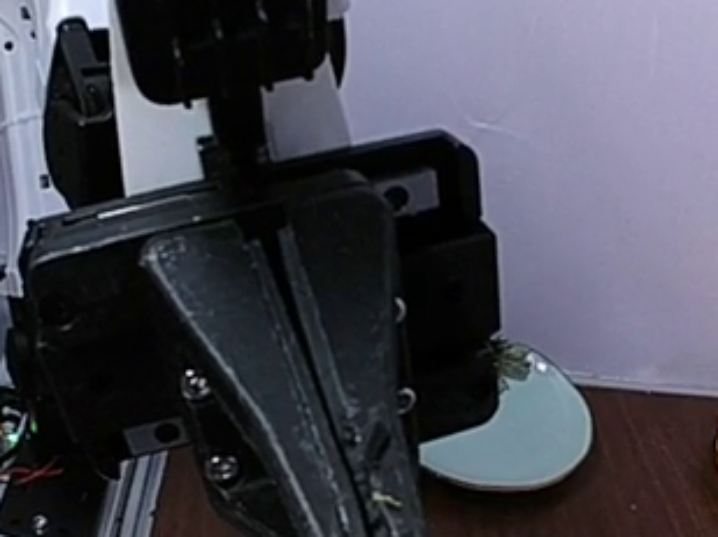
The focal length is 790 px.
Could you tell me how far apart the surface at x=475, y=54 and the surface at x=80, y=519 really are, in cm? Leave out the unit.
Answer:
46.5
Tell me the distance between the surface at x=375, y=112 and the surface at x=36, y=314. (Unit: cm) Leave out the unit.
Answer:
53.6
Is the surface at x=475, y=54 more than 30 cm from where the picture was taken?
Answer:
yes
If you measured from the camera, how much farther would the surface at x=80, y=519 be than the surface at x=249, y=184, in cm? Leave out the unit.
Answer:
32.9
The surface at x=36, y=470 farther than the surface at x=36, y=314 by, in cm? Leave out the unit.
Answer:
36.4
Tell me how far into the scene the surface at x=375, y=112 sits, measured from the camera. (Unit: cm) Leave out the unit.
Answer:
65.6
